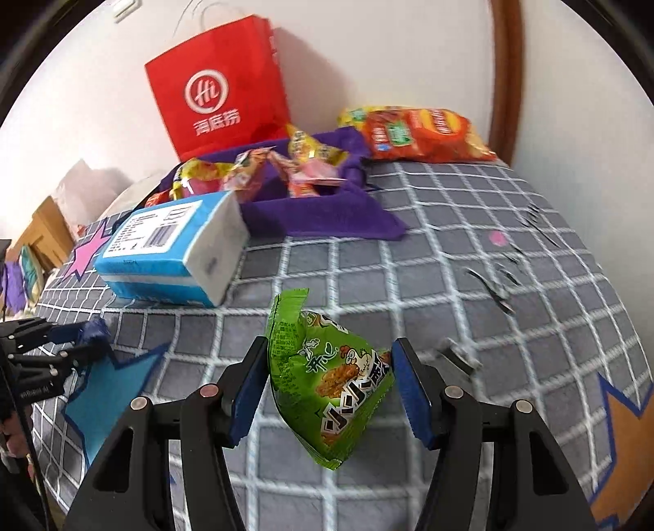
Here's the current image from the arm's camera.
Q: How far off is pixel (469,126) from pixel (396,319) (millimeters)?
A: As the crow flies, pixel (396,319) to pixel (469,126) is 331 mm.
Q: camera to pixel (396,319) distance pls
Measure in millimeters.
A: Relative to the camera, pixel (396,319) sits at a depth of 160 mm.
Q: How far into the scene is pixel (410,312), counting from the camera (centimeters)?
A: The depth of pixel (410,312) is 16.1 cm.
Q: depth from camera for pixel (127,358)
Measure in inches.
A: The distance from the camera to pixel (127,358) is 6.2 in.
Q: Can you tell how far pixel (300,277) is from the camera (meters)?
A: Along the camera's viewing axis, pixel (300,277) is 0.196 m out.
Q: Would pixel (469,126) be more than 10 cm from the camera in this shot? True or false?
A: True.
